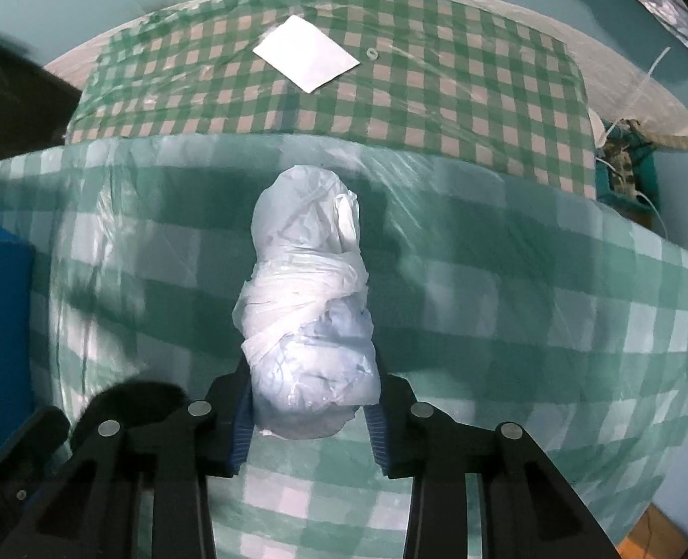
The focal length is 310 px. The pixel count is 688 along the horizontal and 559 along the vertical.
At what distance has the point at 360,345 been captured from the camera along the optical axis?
3.53 inches

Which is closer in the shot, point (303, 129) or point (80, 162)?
point (80, 162)

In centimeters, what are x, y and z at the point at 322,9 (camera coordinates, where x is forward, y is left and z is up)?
(42.4, 2.3, 52.0)

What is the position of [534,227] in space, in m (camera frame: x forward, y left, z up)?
(0.126, -0.092, 0.024)

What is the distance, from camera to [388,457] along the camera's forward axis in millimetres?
68

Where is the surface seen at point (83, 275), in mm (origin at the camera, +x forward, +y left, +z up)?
(137, 157, 2)

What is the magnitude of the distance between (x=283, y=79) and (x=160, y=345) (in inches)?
19.76

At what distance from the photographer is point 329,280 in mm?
91

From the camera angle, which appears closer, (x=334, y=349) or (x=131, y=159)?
(x=334, y=349)

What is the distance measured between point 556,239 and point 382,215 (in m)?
0.090

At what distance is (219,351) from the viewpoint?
13.5 cm

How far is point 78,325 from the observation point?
139 mm

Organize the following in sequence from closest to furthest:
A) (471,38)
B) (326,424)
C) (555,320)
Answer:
(326,424), (555,320), (471,38)

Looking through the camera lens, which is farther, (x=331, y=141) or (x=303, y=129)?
(x=303, y=129)

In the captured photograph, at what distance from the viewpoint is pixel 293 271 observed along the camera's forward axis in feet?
0.293

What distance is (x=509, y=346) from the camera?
12.8cm

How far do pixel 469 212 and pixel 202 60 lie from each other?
656 mm

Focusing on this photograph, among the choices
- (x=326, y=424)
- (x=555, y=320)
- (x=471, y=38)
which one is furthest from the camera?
(x=471, y=38)

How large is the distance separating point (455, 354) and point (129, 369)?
0.171 metres

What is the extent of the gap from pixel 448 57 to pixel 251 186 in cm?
55.0

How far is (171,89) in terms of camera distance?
0.478m

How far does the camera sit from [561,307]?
0.414ft

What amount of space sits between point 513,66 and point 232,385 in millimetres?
687
